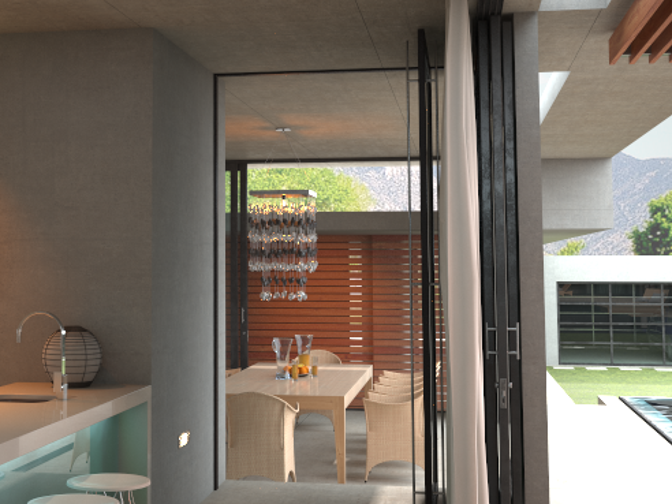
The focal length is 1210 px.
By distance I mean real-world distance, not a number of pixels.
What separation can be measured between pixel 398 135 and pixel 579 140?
7.01 ft

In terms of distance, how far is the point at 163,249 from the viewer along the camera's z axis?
7.11m

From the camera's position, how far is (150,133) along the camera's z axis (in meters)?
6.85

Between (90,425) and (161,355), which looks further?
(161,355)

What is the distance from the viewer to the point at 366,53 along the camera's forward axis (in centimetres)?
789

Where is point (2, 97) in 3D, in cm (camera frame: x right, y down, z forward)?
(-197, -91, 694)

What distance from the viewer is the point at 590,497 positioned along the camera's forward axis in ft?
33.8

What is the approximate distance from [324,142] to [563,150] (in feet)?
10.5

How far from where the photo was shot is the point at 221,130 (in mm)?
8907

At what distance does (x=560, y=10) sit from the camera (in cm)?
662

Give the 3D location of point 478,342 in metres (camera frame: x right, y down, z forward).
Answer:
(0.70, 0.44, 6.20)

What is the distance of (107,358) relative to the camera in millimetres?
6863

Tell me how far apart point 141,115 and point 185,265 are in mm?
1213

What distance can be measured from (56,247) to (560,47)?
3.41m

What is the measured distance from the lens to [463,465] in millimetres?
5887

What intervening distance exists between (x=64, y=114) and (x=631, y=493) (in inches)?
239

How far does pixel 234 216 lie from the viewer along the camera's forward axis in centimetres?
1593

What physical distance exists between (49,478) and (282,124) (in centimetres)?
676

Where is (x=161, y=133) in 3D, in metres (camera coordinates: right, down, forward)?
(-1.03, -0.70, 7.07)

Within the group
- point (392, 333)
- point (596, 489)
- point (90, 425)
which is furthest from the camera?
point (392, 333)

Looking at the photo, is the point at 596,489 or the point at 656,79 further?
the point at 596,489

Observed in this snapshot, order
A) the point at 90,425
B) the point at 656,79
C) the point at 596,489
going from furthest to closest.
1. the point at 596,489
2. the point at 656,79
3. the point at 90,425

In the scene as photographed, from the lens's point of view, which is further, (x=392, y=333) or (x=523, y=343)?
(x=392, y=333)
